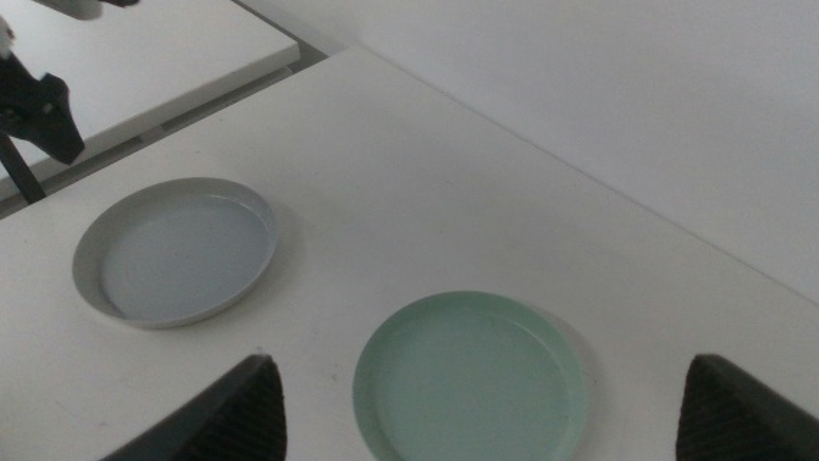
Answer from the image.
**Question:** What distance is the mint green bowl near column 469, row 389 from the robot's fingertips? No need to be exact. Answer in a sentence.
**Answer:** The separation between the fingertips and the mint green bowl measures 427 millimetres.

